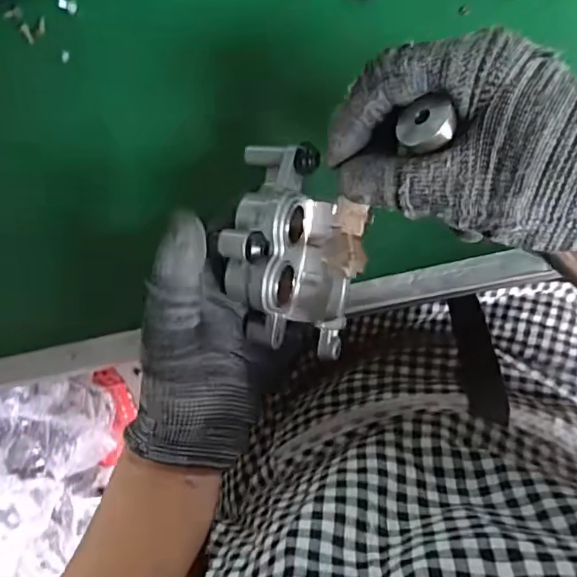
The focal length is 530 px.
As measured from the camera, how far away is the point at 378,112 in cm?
22.0

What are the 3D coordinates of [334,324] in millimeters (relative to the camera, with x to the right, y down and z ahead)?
(24, 19, 281)

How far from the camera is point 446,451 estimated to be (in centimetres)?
27.9

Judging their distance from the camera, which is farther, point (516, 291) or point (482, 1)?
point (516, 291)

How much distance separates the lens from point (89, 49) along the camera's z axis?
0.367m

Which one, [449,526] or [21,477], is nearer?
[449,526]

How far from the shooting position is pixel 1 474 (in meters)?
0.633

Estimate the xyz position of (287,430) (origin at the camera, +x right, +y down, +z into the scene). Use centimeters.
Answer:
(-0.1, 10.2, 38.1)

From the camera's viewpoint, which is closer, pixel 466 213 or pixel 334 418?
pixel 466 213

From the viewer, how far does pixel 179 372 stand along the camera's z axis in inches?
9.79

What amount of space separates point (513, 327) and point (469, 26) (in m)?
0.243

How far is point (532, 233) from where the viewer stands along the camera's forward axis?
196mm

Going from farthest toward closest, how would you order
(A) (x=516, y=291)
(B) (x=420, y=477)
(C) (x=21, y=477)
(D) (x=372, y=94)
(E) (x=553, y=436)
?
(C) (x=21, y=477) → (A) (x=516, y=291) → (E) (x=553, y=436) → (B) (x=420, y=477) → (D) (x=372, y=94)

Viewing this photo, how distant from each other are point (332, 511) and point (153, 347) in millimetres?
111

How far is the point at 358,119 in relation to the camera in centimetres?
22.3

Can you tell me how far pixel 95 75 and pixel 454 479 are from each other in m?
0.345

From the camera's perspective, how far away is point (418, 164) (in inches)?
8.24

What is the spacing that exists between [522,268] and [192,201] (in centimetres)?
21.3

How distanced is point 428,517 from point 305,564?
65 mm

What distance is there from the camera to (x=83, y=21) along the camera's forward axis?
36.6 centimetres

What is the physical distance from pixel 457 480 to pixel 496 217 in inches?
5.52

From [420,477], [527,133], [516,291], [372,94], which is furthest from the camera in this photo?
[516,291]

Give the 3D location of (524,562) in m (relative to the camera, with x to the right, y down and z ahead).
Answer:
(0.085, 0.099, 0.197)
